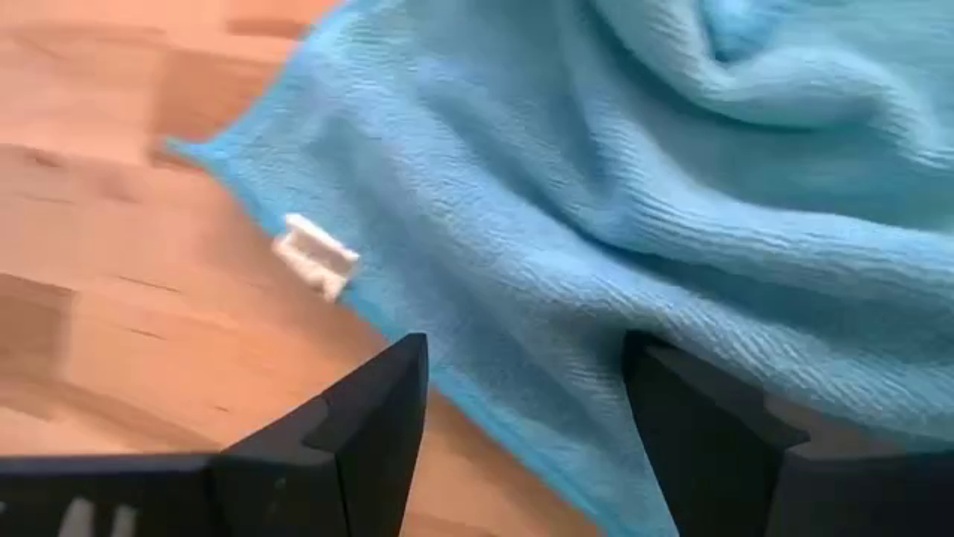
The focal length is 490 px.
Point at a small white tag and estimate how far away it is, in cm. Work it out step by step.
Position in the image: (315, 254)
Edge pixels: (282, 234), (348, 281)
Span in pixels = √((348 − 282)² + (281 − 234)²) = 81 px
Physical span ≈ 2.2 cm
Distance = focal length × physical span / span in pixels = 490 × 2.2 / 81 = 13.3 cm
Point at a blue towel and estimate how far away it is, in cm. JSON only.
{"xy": [626, 196], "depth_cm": 10.0}
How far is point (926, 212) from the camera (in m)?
0.095
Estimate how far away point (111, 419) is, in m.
0.152
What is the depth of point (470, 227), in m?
0.108
